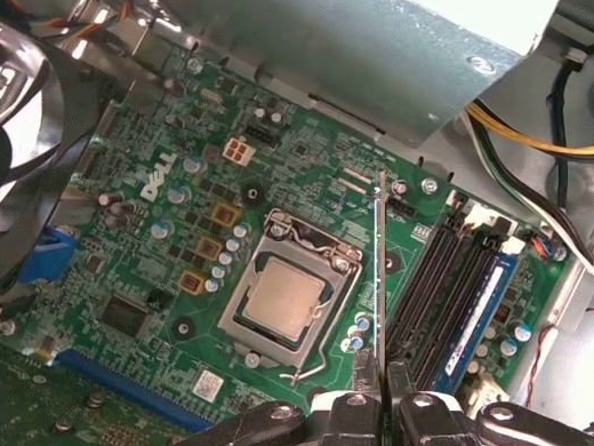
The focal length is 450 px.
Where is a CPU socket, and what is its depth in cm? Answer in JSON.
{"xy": [299, 278], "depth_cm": 21.9}
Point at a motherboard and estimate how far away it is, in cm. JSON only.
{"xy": [213, 297], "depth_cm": 22.5}
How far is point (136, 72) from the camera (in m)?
0.198
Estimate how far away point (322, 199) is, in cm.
22.7
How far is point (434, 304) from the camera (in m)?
0.219
